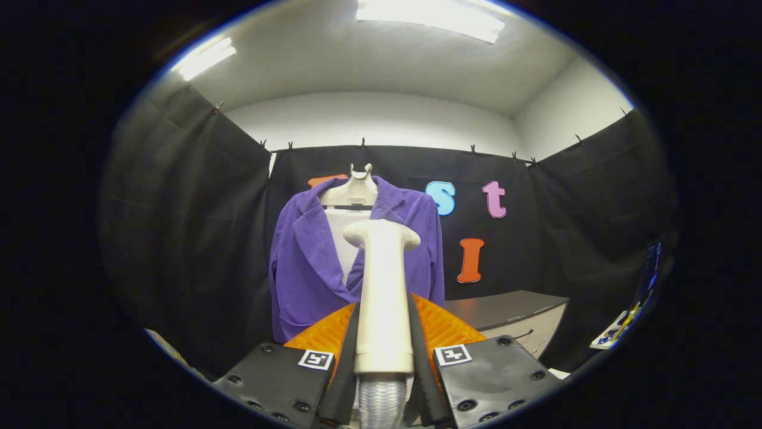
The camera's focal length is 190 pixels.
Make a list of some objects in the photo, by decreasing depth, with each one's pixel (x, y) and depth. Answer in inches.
- blue letter s: [442, 193], 48.6 in
- black curtain: [509, 257], 44.3 in
- orange letter i: [469, 273], 44.3 in
- white clothes hanger: [360, 190], 20.6 in
- purple jacket: [306, 286], 16.2 in

